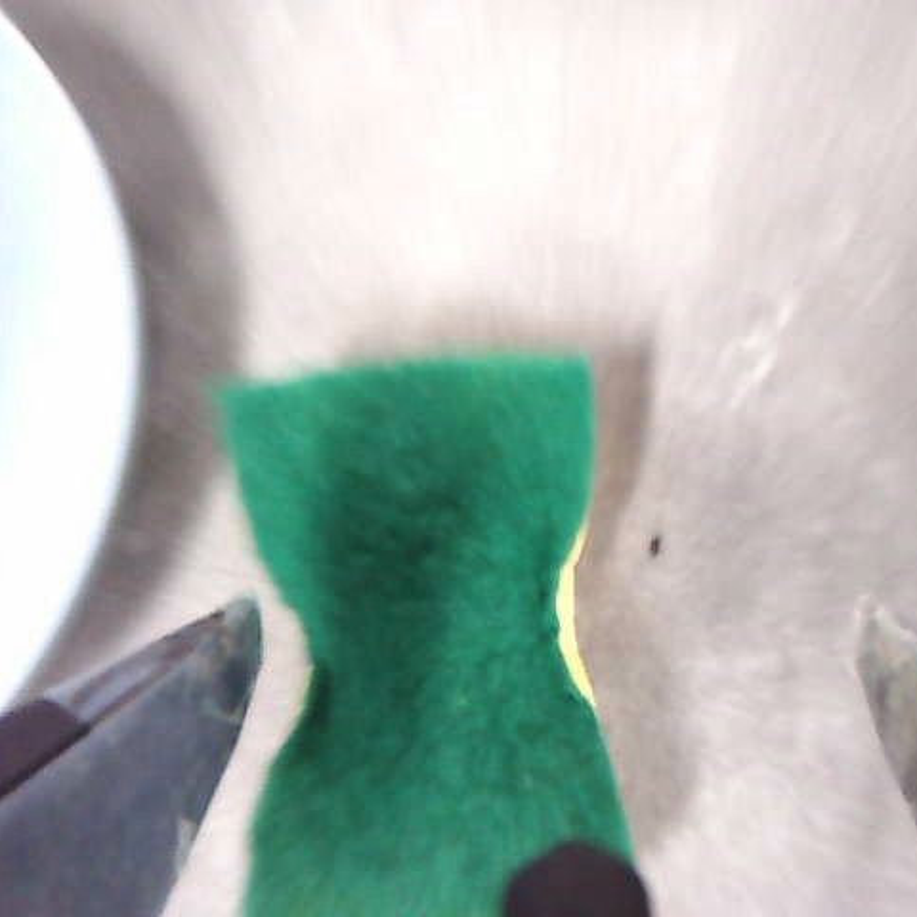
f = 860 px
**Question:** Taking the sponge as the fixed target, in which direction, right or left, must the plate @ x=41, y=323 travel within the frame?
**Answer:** Right.

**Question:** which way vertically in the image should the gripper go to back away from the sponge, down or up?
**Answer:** Down.

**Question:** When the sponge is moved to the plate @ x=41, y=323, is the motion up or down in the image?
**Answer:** Up.

